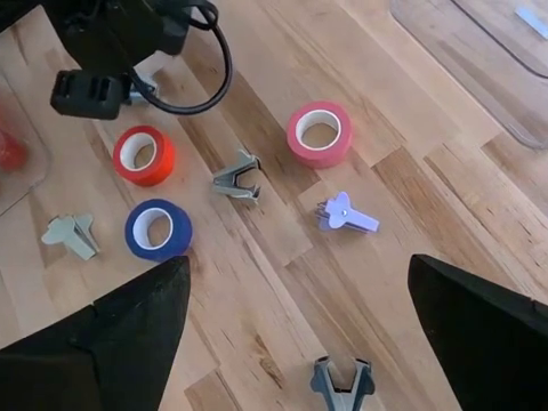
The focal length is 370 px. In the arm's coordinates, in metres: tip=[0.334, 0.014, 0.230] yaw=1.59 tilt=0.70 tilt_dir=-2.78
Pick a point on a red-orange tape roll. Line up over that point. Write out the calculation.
Red-orange tape roll: at (143, 136)
Spot straight below the gripper: (355, 300)
Error right in the picture ≈ -0.211 m
Error up in the picture ≈ 0.172 m
Picture right, in the arm's axes = (cos(yaw), sin(yaw)) = (cos(1.59), sin(1.59)) = (-0.019, 1.000)
Picture up, in the arm's axes = (-sin(yaw), cos(yaw)) = (-1.000, -0.019)
Move = error right · picture right + error up · picture up = -0.211 · (-0.019, 1.000) + 0.172 · (-1.000, -0.019) = (-0.168, -0.214) m
New position = tip + move = (0.334, 0.014) + (-0.168, -0.214) = (0.166, -0.200) m
Length of the move = √((-0.168)² + (-0.214)²) = 0.272 m
Lined up to begin with (within 0.02 m)? 0.272 ≥ 0.02, so no
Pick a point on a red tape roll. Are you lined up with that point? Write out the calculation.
Red tape roll: at (321, 112)
Spot straight below the gripper: (355, 300)
Error right in the picture ≈ -0.020 m
Error up in the picture ≈ 0.178 m
Picture right, in the arm's axes = (cos(yaw), sin(yaw)) = (cos(1.59), sin(1.59)) = (-0.019, 1.000)
Picture up, in the arm's axes = (-sin(yaw), cos(yaw)) = (-1.000, -0.019)
Move = error right · picture right + error up · picture up = -0.020 · (-0.019, 1.000) + 0.178 · (-1.000, -0.019) = (-0.178, -0.023) m
New position = tip + move = (0.334, 0.014) + (-0.178, -0.023) = (0.156, -0.009) m
Length of the move = √((-0.178)² + (-0.023)²) = 0.179 m
Lined up (within 0.02 m)? 0.179 ≥ 0.02, so no
